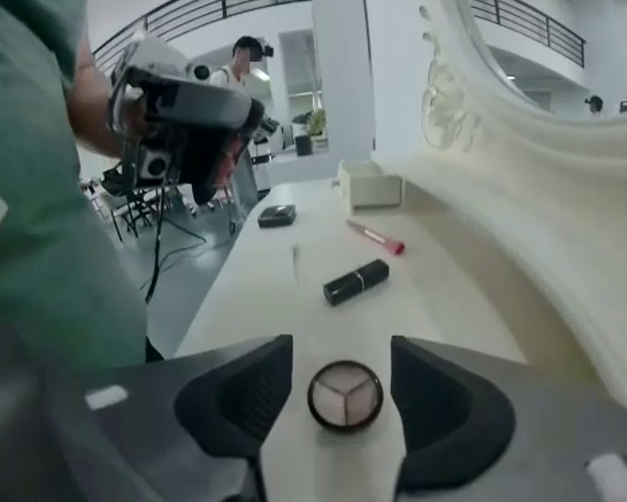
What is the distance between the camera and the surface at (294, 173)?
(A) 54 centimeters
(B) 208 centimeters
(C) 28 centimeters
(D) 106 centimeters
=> D
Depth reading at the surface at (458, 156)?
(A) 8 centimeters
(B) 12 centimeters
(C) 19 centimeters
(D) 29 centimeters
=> D
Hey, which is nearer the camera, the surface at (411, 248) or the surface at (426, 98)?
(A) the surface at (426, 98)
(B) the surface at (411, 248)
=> B
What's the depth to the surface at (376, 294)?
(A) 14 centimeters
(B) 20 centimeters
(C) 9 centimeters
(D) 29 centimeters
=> B
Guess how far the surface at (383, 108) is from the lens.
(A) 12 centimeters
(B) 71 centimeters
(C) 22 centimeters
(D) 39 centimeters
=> B
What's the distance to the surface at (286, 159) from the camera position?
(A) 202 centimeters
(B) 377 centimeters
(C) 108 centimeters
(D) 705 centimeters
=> C
